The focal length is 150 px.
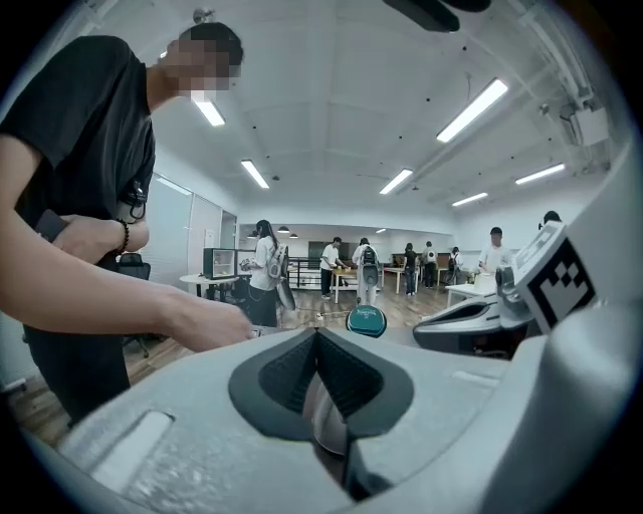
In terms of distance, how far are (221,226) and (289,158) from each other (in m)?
2.603

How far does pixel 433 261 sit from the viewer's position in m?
4.621

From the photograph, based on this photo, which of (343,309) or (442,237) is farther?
(442,237)

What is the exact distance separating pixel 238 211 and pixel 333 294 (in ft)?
13.184

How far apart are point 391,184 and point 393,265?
3392 mm

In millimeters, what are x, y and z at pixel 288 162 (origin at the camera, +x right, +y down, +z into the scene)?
(-803, -2597, 3739)

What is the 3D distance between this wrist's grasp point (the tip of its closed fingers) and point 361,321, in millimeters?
247

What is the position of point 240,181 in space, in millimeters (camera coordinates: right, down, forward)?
(-2483, -2421, 4272)

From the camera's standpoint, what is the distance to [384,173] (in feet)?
12.835

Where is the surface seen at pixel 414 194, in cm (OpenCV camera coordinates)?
(333.6, -216.5, 453.7)

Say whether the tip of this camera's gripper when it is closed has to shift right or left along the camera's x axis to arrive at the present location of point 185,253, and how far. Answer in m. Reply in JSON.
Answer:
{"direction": "left", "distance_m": 2.617}

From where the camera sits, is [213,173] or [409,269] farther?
[409,269]

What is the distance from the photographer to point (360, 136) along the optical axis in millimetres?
2725

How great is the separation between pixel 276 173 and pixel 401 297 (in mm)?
5264

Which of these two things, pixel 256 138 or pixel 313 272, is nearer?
pixel 256 138

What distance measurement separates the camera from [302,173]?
4260 mm

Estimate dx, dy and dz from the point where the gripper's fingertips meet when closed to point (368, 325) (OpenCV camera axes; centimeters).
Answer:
(10.2, 10.0, 19.8)

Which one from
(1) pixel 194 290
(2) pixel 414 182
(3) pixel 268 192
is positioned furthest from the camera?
(3) pixel 268 192

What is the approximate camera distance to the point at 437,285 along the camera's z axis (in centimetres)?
487.9

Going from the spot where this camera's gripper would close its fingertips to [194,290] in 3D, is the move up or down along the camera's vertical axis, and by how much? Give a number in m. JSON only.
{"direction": "down", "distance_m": 0.671}

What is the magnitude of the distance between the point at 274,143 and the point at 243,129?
31.66 inches

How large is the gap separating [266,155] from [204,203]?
1.965 m

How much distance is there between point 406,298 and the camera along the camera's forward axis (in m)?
3.901

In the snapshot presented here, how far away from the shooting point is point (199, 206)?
2.735 metres

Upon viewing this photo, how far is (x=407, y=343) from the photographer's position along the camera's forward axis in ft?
1.984

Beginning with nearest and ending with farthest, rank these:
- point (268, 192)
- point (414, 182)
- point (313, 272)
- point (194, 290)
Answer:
point (194, 290)
point (414, 182)
point (268, 192)
point (313, 272)

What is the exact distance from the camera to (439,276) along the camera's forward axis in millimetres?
4905
